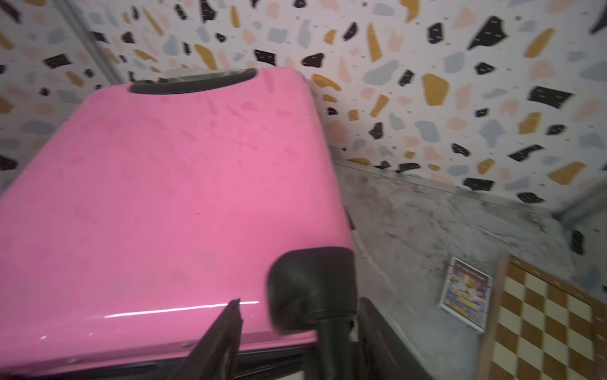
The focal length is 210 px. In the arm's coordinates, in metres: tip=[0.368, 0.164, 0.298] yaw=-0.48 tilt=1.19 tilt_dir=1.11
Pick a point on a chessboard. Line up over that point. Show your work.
Chessboard: pixel (542, 328)
Where the gripper would land: (302, 330)
Error right in the picture ~ 0.327 m
Error up in the picture ~ 0.038 m
Picture right, in the arm's axes = (cos(yaw), sin(yaw)) = (cos(-0.48), sin(-0.48)) = (0.887, -0.462)
Picture up, in the arm's axes = (-sin(yaw), cos(yaw)) = (0.462, 0.887)
Move = error right * picture right + error up * picture up = 0.327 * (0.887, -0.462) + 0.038 * (0.462, 0.887) = (0.308, -0.117) m
New position = tip + move = (0.368, 0.164) + (0.308, -0.117) = (0.676, 0.047) m
Distance to move = sqrt(0.308**2 + (-0.117)**2) = 0.329 m
Lined up before moving (within 0.02 m)? 0.329 >= 0.02, so no
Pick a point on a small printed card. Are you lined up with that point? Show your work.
Small printed card: pixel (466, 292)
Where the gripper would land: (302, 330)
Error right in the picture ~ 0.254 m
Error up in the picture ~ 0.085 m
Picture right, in the arm's axes = (cos(yaw), sin(yaw)) = (cos(-0.48), sin(-0.48)) = (0.887, -0.462)
Picture up, in the arm's axes = (-sin(yaw), cos(yaw)) = (0.462, 0.887)
Move = error right * picture right + error up * picture up = 0.254 * (0.887, -0.462) + 0.085 * (0.462, 0.887) = (0.265, -0.042) m
New position = tip + move = (0.368, 0.164) + (0.265, -0.042) = (0.633, 0.122) m
Distance to move = sqrt(0.265**2 + (-0.042)**2) = 0.268 m
Lined up (within 0.02 m)? 0.268 >= 0.02, so no
